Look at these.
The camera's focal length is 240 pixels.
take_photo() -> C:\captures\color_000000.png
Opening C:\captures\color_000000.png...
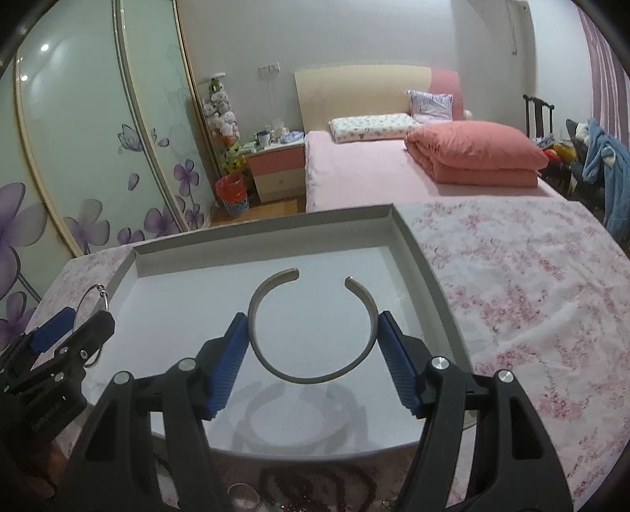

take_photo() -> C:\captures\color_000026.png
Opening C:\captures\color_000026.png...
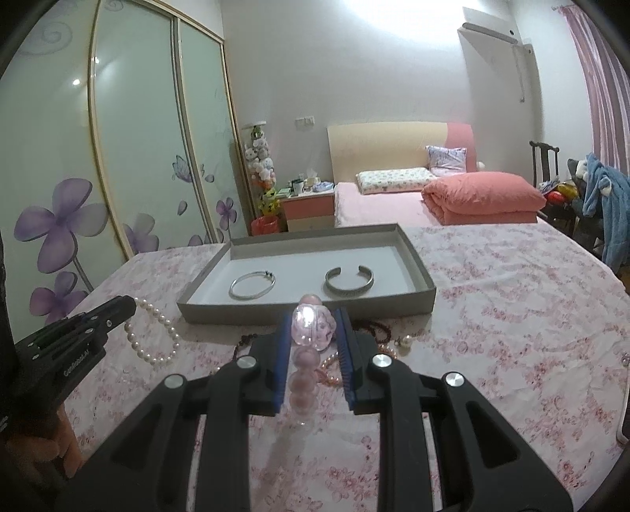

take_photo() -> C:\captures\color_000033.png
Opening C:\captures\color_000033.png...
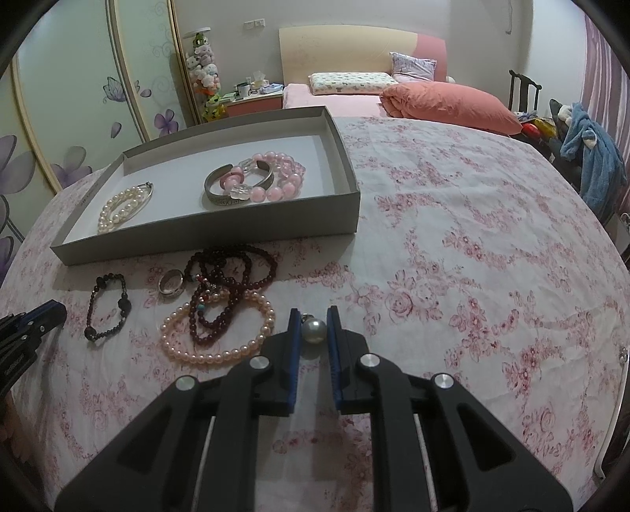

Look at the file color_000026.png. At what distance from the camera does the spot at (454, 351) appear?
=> 0.20 m.
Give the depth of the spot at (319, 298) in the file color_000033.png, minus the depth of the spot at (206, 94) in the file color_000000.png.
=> -1.41 m.
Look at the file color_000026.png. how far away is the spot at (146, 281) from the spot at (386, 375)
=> 0.53 m.
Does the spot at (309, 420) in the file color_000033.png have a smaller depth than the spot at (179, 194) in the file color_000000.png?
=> Yes.
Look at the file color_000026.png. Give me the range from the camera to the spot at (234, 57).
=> 1.74 m.
